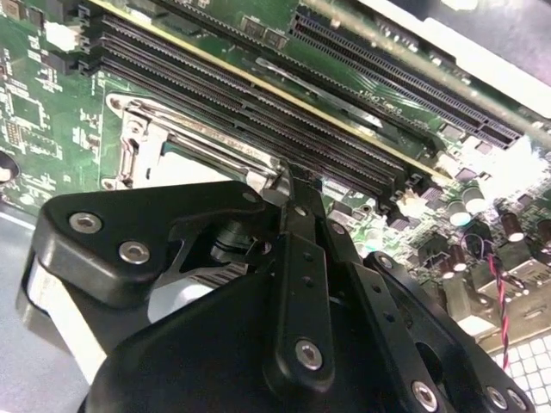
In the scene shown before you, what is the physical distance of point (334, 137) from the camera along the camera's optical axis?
0.14m

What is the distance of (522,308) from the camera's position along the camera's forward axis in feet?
0.52

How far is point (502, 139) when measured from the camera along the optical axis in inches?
4.73

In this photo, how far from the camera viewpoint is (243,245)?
0.11 metres

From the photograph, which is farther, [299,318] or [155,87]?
[155,87]

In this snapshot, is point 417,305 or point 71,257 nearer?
point 71,257

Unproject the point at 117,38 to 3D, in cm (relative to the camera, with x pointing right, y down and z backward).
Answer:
(-6.0, -6.4, -12.9)

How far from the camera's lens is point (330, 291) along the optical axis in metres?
0.10

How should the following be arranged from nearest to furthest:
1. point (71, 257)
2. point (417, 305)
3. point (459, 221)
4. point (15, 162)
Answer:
1. point (71, 257)
2. point (417, 305)
3. point (459, 221)
4. point (15, 162)

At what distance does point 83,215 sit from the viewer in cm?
7.2

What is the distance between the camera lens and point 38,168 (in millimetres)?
194

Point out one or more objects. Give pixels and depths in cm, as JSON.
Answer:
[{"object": "cpu cover", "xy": [172, 138], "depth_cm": 15.6}]

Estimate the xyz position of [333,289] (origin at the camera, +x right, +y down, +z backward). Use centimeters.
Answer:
(1.8, 2.5, -10.1)

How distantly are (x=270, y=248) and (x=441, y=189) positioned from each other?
0.237 ft

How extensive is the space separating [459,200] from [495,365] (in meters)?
0.08

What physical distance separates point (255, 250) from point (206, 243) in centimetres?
1.6

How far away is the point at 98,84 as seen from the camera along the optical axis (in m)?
0.15

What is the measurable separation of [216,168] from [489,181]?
120 mm
